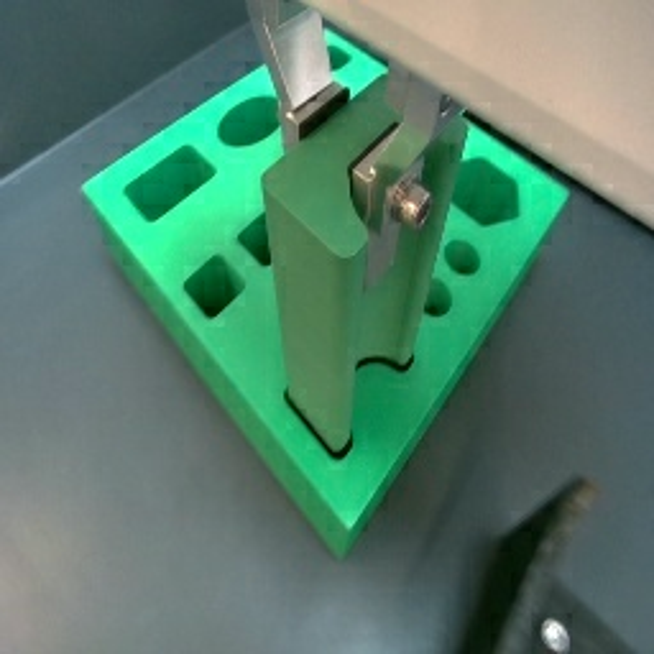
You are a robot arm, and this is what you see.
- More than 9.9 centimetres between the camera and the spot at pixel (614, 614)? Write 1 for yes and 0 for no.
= 1
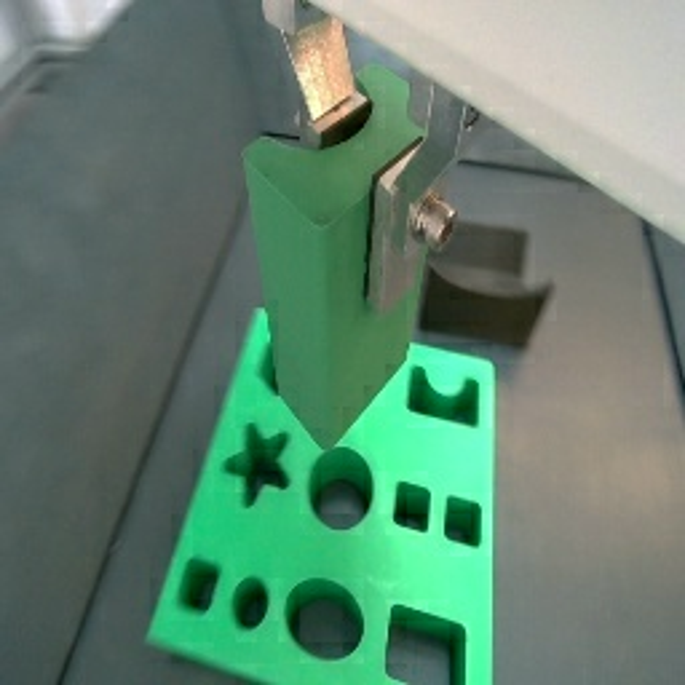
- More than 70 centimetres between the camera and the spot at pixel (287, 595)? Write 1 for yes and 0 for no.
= 0
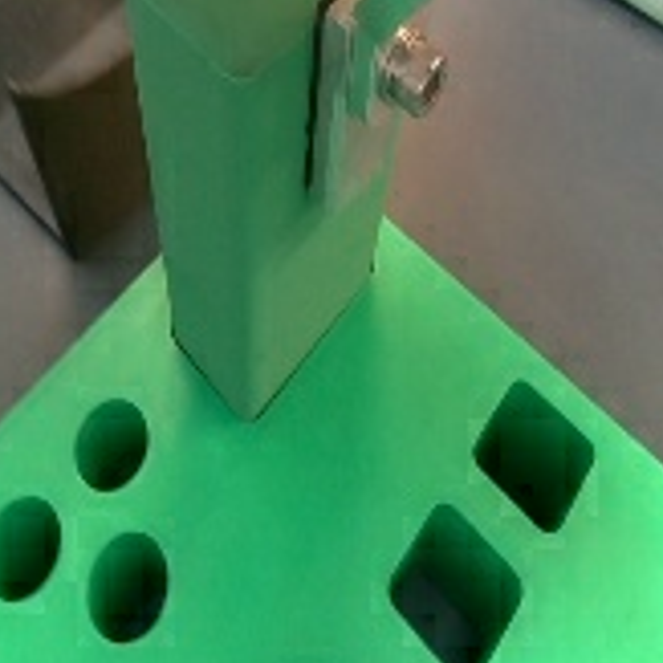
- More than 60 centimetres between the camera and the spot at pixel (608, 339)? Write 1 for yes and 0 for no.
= 0
